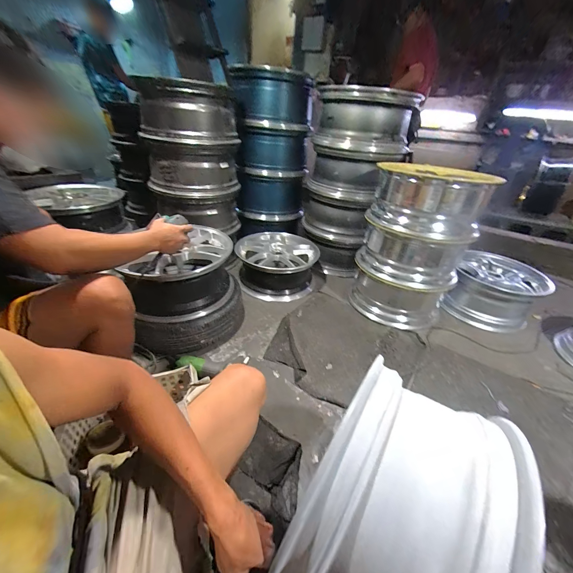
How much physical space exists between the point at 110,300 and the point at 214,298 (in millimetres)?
459

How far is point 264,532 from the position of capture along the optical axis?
1.236 feet

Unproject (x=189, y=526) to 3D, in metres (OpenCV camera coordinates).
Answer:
(-0.143, 0.354, 0.390)

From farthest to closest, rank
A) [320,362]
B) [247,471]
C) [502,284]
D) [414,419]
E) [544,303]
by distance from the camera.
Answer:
1. [544,303]
2. [502,284]
3. [320,362]
4. [247,471]
5. [414,419]

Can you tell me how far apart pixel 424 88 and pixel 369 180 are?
101.0cm

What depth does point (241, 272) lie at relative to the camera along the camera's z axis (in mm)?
1749

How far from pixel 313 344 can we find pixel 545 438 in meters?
0.793

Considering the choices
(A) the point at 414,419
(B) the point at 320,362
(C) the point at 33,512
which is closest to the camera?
(C) the point at 33,512

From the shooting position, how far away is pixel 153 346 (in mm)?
966

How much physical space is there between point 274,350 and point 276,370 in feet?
0.286

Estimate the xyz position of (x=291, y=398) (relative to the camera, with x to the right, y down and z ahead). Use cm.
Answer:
(1.5, 38.3, 90.2)

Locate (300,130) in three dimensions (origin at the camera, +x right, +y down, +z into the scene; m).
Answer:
(0.080, -0.895, 1.520)

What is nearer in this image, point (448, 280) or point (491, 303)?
point (448, 280)

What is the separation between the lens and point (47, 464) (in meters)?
0.237

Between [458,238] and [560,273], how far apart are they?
4.790 ft

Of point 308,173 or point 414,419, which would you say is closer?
point 414,419

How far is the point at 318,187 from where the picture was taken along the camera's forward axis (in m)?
1.467

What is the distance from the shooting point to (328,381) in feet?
3.160

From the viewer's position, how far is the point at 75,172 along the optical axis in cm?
214.1

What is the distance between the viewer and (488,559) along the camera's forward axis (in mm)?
293

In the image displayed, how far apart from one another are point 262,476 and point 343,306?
863mm

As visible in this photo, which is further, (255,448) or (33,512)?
(255,448)

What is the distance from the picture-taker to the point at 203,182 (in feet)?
4.271
